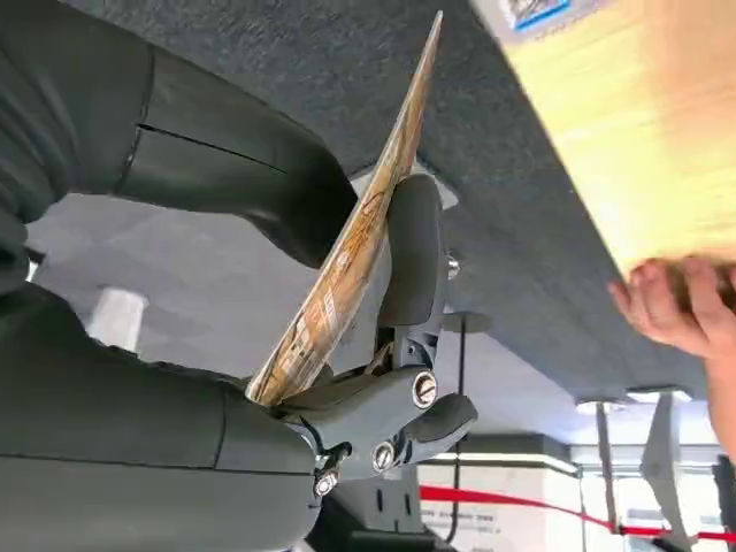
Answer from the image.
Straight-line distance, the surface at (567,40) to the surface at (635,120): 69 mm.
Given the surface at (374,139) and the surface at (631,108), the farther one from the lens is the surface at (374,139).
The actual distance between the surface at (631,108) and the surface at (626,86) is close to 17 mm.
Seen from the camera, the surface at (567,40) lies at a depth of 236 mm.
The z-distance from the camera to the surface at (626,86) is 255 mm.
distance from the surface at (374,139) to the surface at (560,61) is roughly 1218 mm
